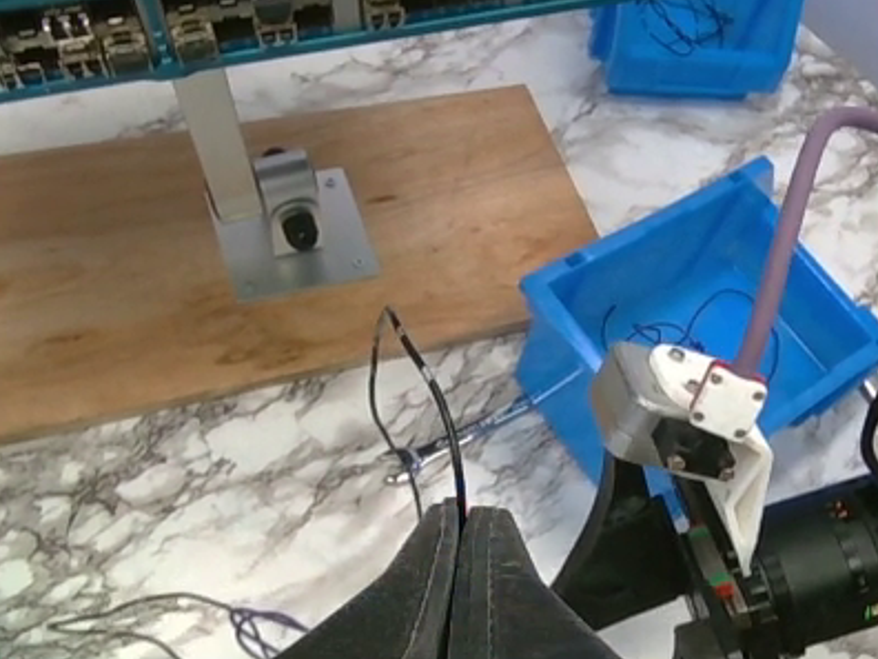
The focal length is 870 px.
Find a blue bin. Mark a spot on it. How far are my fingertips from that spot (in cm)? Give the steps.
Where the fingertips would meet: pixel (472, 528), depth ≈ 14.9 cm
Blue bin: pixel (688, 54), depth ≈ 70.2 cm
Forward = object depth - fingertip depth = 70.2 - 14.9 = 55.3 cm
Right of the fingertips ≈ 15.2 cm
Down from the fingertips ≈ -31.5 cm
Straight-line distance = √(forward² + right² + down²) = √(55.3² + 15.2² + (-31.5)²) = 65.4 cm
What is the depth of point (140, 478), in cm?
52.4
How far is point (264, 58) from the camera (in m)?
0.322
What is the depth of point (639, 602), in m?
0.401
